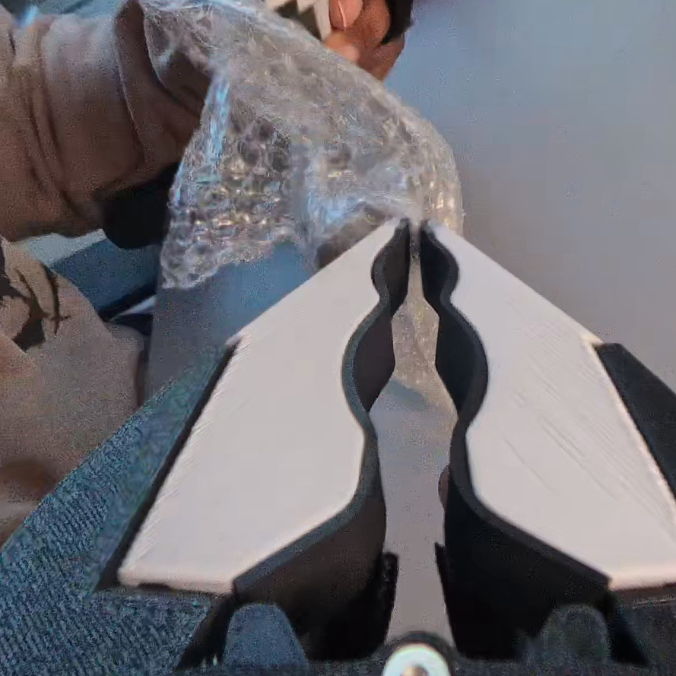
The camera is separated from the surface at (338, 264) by 4 inches.
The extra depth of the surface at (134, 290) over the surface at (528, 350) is 18 inches.
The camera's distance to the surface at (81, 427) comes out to 13 inches.
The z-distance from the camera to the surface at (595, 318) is 10 inches.
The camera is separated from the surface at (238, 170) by 6 inches.
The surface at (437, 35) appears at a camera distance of 16 inches.
